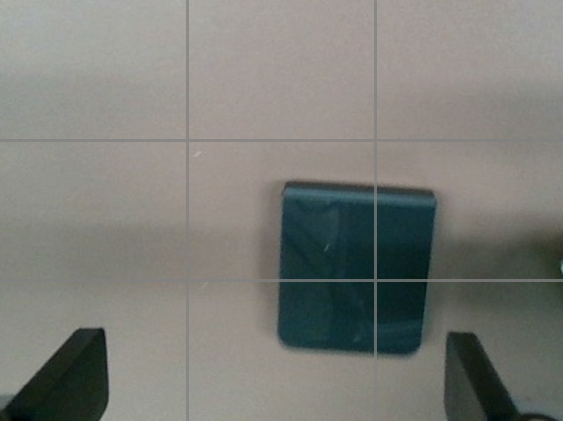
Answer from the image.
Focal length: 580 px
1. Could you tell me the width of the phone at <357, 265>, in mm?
71
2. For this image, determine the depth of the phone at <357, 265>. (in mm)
277
